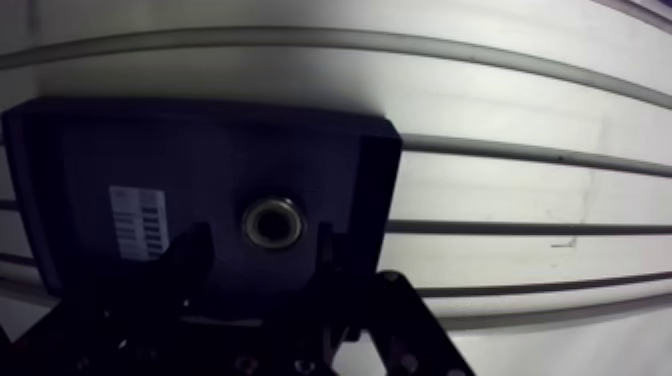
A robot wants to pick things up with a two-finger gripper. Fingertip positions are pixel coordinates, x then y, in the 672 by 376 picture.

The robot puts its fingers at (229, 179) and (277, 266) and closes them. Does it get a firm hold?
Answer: Yes

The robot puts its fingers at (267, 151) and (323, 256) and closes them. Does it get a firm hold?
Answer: No

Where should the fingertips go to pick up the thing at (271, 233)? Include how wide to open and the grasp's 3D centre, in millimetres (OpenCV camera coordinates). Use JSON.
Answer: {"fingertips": [[239, 165], [304, 265]], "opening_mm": 67, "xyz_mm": [-31, 11, 200]}

